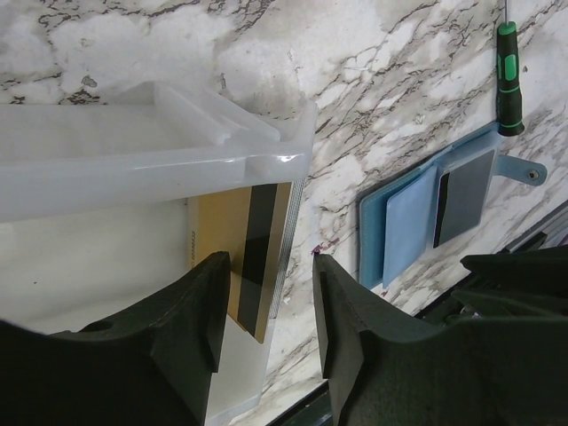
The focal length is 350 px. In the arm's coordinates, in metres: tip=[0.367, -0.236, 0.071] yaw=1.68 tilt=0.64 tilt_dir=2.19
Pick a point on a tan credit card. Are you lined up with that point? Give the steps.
Tan credit card: pixel (241, 221)
Spot straight below the gripper: (220, 208)
Gap right in the picture ≈ -0.011 m, after correcting for the viewing angle (in raw pixels, the point is right of the landing spot)
Gap up in the picture ≈ 0.023 m, after correcting for the viewing angle (in raw pixels, the point is below the landing spot)
Picture right, in the arm's axes = (cos(yaw), sin(yaw)) = (cos(1.68), sin(1.68)) = (-0.109, 0.994)
Picture up, in the arm's axes = (-sin(yaw), cos(yaw)) = (-0.994, -0.109)
Move = gap right * picture right + gap up * picture up = -0.011 * (-0.109, 0.994) + 0.023 * (-0.994, -0.109) = (-0.022, -0.013) m
Target = tip + move = (0.367, -0.236) + (-0.022, -0.013) = (0.345, -0.249) m
Distance to move = sqrt((-0.022)^2 + (-0.013)^2) = 0.026 m
Lined up (within 0.02 m)? 0.026 >= 0.02, so no
